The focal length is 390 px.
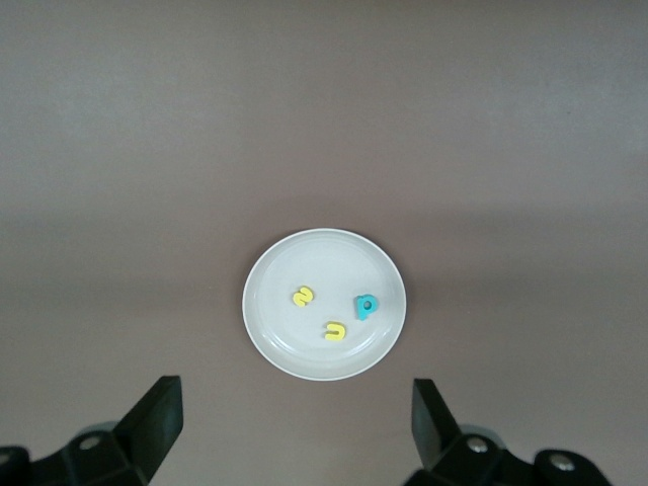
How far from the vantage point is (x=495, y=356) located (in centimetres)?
52.0

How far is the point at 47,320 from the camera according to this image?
1.634 feet

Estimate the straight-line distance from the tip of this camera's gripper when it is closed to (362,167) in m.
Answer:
0.335

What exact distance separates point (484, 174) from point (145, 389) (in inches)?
20.35

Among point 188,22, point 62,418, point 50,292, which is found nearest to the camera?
point 188,22

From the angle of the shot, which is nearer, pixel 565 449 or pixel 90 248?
pixel 90 248

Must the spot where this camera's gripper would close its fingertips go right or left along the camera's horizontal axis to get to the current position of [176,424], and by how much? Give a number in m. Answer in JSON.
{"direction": "left", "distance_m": 0.045}

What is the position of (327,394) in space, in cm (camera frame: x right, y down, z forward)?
(0.1, 20.3, 52.9)

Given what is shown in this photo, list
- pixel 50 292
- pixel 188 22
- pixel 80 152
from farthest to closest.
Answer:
1. pixel 50 292
2. pixel 80 152
3. pixel 188 22

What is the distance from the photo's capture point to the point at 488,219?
47.6 cm

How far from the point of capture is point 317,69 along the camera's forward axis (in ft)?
1.421

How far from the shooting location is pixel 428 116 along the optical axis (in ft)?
1.466

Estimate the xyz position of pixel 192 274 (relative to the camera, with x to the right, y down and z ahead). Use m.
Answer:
(-0.166, 0.038, 0.487)

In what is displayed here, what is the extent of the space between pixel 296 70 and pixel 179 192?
7.67 inches

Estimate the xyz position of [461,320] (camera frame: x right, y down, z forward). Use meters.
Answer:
(0.174, 0.098, 0.506)

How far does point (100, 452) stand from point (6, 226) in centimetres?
49.7

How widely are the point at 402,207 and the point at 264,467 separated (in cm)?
41.4

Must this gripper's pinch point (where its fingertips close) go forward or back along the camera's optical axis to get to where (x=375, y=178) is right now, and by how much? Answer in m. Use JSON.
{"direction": "forward", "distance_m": 0.299}

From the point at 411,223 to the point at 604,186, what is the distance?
0.238 meters

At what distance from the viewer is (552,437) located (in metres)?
0.551

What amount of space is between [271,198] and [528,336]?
0.377 meters

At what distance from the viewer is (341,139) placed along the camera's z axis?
451 mm

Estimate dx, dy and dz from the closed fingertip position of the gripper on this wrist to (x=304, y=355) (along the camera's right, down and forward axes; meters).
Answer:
(-0.018, 0.084, 0.343)

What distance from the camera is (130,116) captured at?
0.441 metres

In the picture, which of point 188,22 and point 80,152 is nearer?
point 188,22

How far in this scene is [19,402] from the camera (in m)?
0.525

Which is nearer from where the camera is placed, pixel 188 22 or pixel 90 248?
pixel 188 22
